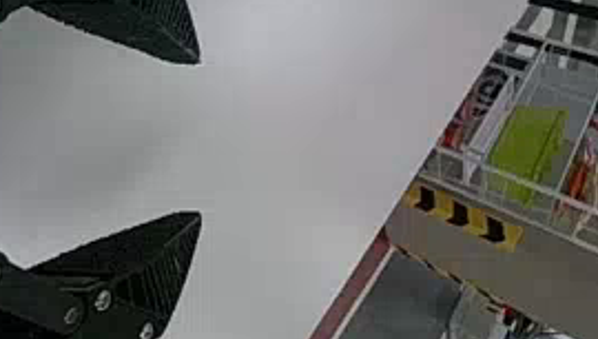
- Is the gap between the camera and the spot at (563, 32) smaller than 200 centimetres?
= no
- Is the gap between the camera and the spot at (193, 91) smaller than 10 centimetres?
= no
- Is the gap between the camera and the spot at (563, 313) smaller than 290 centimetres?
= yes
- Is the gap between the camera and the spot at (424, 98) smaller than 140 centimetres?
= yes
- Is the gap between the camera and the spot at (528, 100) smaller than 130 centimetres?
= no
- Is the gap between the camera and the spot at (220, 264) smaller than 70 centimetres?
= yes
